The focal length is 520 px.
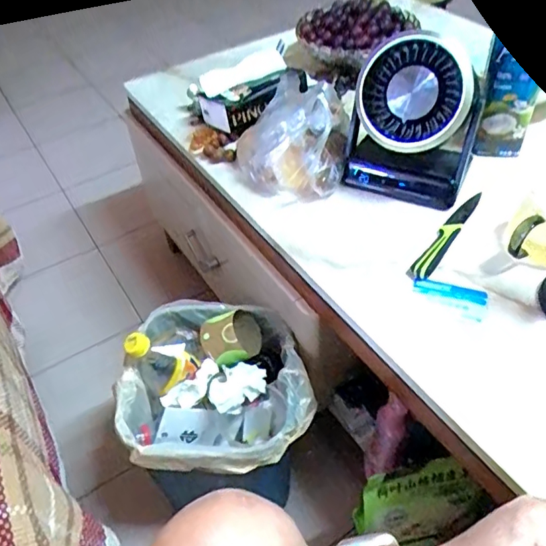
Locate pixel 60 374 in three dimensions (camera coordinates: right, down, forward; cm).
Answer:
(-45.2, 21.7, 111.8)

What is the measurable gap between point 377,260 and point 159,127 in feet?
1.669

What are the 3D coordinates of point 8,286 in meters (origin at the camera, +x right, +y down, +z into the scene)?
(-0.636, 0.031, 1.261)

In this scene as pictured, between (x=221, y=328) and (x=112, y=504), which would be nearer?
(x=221, y=328)

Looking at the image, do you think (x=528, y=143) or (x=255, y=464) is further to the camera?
(x=528, y=143)

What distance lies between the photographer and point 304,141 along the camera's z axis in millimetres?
720

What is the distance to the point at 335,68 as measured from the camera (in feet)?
3.077

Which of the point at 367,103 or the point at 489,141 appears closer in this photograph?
the point at 367,103

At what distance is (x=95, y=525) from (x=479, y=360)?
0.509m

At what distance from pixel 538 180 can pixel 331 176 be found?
0.975ft

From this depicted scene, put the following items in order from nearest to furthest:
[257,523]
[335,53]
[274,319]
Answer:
1. [257,523]
2. [274,319]
3. [335,53]

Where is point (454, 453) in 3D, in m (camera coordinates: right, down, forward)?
(0.204, 0.204, 0.591)

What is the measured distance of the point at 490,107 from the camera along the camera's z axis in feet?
2.430

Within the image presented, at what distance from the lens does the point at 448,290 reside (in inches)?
24.44

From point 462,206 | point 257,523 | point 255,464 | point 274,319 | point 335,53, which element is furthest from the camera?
point 335,53

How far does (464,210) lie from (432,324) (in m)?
0.206

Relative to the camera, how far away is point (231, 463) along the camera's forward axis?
0.636 metres

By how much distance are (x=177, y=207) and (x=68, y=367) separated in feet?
1.469

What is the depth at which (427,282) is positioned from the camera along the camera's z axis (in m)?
0.628

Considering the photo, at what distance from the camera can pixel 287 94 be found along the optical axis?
722 millimetres

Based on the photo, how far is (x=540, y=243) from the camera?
63.7 centimetres

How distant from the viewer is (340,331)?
69.0 centimetres

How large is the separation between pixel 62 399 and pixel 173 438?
1.793 ft
